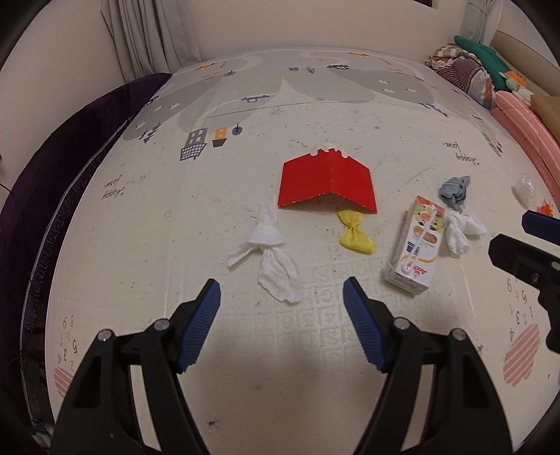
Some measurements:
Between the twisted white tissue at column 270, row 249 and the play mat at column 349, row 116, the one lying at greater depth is the play mat.
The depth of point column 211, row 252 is 10.5 in.
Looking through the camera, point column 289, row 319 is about 8.7 in away.
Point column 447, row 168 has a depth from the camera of 12.8 in.
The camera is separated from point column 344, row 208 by 11.5 in.
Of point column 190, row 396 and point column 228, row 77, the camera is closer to point column 190, row 396.
